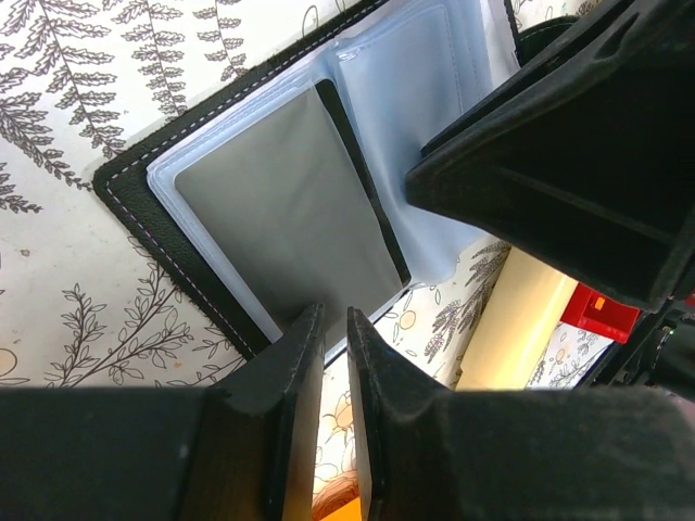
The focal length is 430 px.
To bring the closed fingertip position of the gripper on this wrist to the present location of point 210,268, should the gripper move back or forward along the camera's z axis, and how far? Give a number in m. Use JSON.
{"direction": "back", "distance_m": 0.022}

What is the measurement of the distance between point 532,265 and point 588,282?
8.1cm

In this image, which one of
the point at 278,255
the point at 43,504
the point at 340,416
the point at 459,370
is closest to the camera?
the point at 43,504

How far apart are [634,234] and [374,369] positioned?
0.246 ft

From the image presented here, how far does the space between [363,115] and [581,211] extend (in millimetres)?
69

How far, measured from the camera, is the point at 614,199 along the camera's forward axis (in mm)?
104

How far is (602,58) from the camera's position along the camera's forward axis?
8.3 centimetres

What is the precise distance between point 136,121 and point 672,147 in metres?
0.128

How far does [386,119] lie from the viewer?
14.1cm

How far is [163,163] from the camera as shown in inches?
4.40

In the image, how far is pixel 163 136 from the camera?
4.50 inches

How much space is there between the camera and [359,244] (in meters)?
0.152

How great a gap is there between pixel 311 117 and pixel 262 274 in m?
0.050

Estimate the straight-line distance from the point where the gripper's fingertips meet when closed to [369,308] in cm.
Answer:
2.2

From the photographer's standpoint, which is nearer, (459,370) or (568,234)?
(568,234)

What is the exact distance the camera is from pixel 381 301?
169 mm

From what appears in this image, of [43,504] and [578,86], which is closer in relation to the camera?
[43,504]

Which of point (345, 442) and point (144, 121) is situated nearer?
point (144, 121)

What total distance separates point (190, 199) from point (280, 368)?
0.056m

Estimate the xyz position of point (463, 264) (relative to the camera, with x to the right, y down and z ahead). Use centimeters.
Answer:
(5.8, 0.0, 19.8)

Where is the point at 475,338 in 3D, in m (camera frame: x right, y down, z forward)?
(0.067, 0.037, 0.211)

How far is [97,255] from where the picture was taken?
11.5 cm

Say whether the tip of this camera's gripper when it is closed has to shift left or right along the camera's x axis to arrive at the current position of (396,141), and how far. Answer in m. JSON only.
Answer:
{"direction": "right", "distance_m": 0.022}

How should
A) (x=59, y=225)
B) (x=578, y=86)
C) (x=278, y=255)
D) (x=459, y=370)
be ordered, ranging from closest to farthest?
(x=578, y=86) < (x=59, y=225) < (x=278, y=255) < (x=459, y=370)

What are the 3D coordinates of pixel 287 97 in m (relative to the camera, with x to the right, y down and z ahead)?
(-0.015, -0.048, 0.123)

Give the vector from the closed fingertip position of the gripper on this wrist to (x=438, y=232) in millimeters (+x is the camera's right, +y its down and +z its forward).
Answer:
(41, -30, 19)

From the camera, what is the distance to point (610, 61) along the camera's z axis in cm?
8.0
